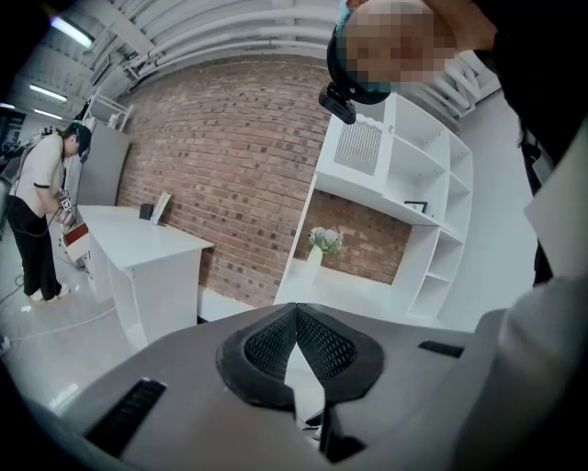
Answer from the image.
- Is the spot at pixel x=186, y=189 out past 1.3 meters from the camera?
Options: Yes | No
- No
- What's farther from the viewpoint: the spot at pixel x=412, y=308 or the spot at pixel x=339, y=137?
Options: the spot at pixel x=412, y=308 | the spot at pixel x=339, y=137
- the spot at pixel x=412, y=308
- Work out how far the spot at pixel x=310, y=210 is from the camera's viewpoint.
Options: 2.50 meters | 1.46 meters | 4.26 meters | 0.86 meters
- 0.86 meters
